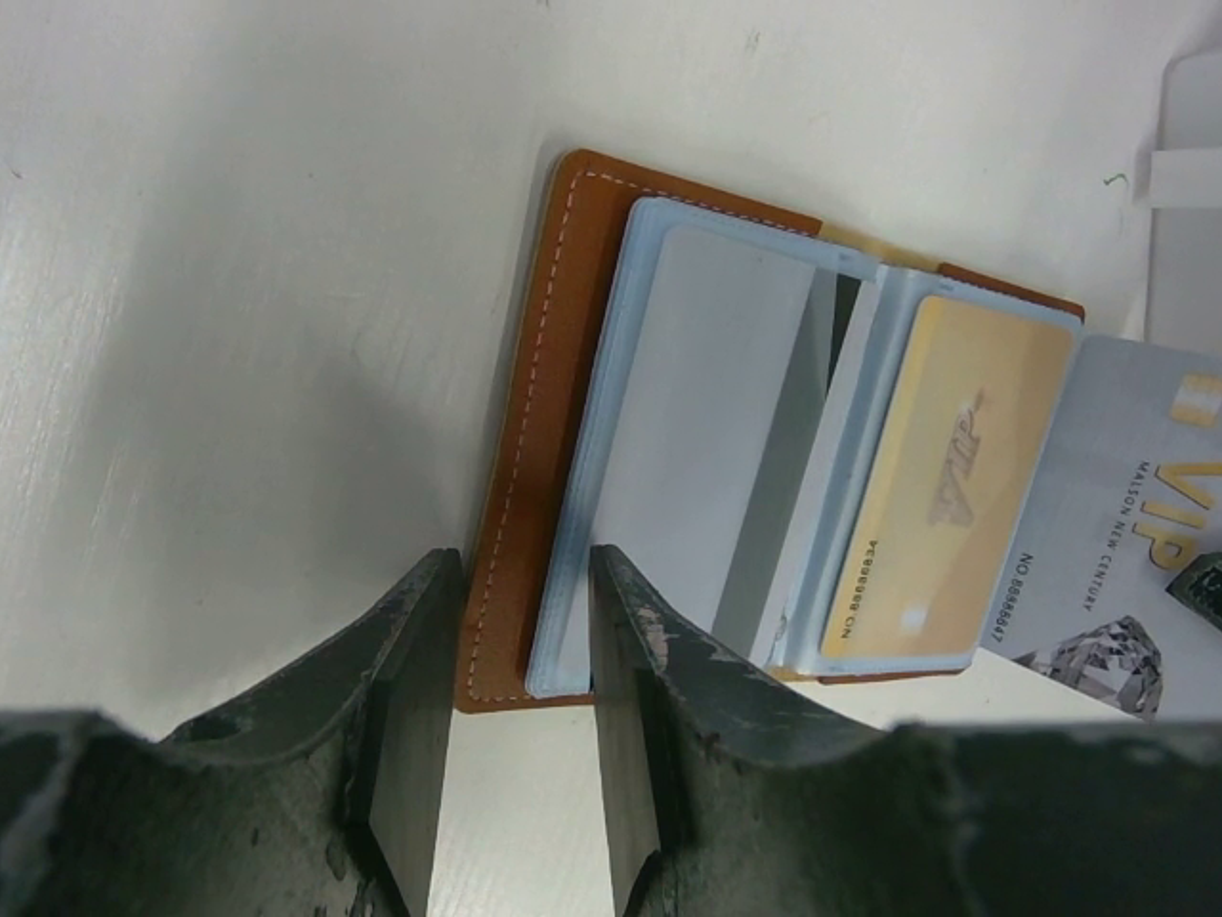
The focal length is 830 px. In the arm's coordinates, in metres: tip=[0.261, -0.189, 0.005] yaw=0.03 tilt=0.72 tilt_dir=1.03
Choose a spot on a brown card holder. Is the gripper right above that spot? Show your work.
Brown card holder: at (596, 182)
Where the gripper would land: (518, 564)
Error right in the picture ≈ 0.014 m
Error up in the picture ≈ 0.066 m
Picture right, in the arm's axes = (cos(yaw), sin(yaw)) = (cos(0.03), sin(0.03)) = (1.000, 0.030)
Picture up, in the arm's axes = (-sin(yaw), cos(yaw)) = (-0.030, 1.000)
Move = error right * picture right + error up * picture up = 0.014 * (1.000, 0.030) + 0.066 * (-0.030, 1.000) = (0.012, 0.066) m
Goal = tip + move = (0.261, -0.189) + (0.012, 0.066) = (0.273, -0.123) m
Distance to move = sqrt(0.012^2 + 0.066^2) = 0.067 m
Lined up (within 0.02 m)? 0.067 >= 0.02, so no
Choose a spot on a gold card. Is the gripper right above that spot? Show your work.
Gold card: at (984, 354)
Where the gripper would land: (518, 564)
Error right in the picture ≈ 0.112 m
Error up in the picture ≈ 0.031 m
Picture right, in the arm's axes = (cos(yaw), sin(yaw)) = (cos(0.03), sin(0.03)) = (1.000, 0.030)
Picture up, in the arm's axes = (-sin(yaw), cos(yaw)) = (-0.030, 1.000)
Move = error right * picture right + error up * picture up = 0.112 * (1.000, 0.030) + 0.031 * (-0.030, 1.000) = (0.111, 0.034) m
Goal = tip + move = (0.261, -0.189) + (0.111, 0.034) = (0.372, -0.155) m
Distance to move = sqrt(0.111^2 + 0.034^2) = 0.116 m
Lined up (within 0.02 m)? 0.116 >= 0.02, so no
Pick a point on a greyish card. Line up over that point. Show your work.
Greyish card: at (1180, 469)
Where the gripper would land: (518, 564)
Error right in the picture ≈ 0.148 m
Error up in the picture ≈ 0.007 m
Picture right, in the arm's axes = (cos(yaw), sin(yaw)) = (cos(0.03), sin(0.03)) = (1.000, 0.030)
Picture up, in the arm's axes = (-sin(yaw), cos(yaw)) = (-0.030, 1.000)
Move = error right * picture right + error up * picture up = 0.148 * (1.000, 0.030) + 0.007 * (-0.030, 1.000) = (0.148, 0.011) m
Goal = tip + move = (0.261, -0.189) + (0.148, 0.011) = (0.409, -0.178) m
Distance to move = sqrt(0.148^2 + 0.011^2) = 0.148 m
Lined up to begin with (within 0.02 m)? 0.148 >= 0.02, so no
